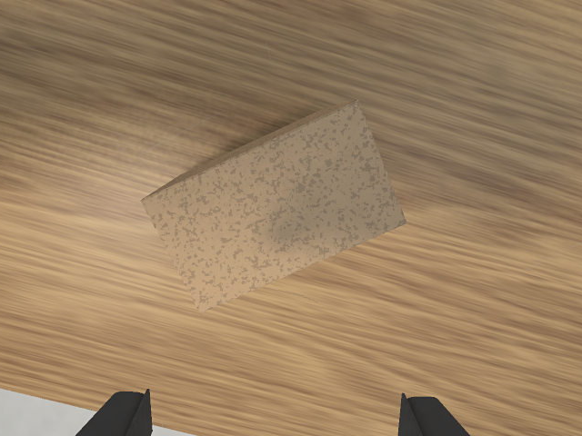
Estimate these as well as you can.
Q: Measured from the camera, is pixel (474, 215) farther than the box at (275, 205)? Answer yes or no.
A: Yes.
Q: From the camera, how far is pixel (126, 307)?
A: 11.2 inches.
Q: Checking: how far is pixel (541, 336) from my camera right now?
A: 12.1 inches.
